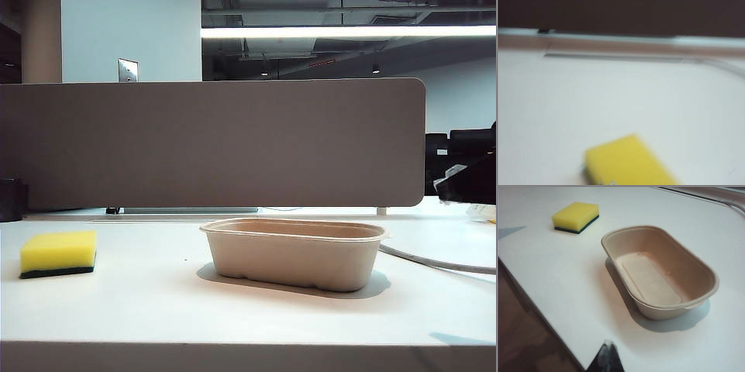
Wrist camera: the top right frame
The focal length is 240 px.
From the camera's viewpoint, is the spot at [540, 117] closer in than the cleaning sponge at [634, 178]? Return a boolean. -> False
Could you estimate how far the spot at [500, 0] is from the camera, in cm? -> Estimated at 62.3 cm.
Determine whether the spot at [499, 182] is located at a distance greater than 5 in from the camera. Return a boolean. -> True
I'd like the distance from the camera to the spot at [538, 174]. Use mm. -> About 288 mm.
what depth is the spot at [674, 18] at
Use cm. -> Maybe 68.2 cm.
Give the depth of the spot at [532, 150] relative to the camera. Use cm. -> 32.0 cm, roughly.
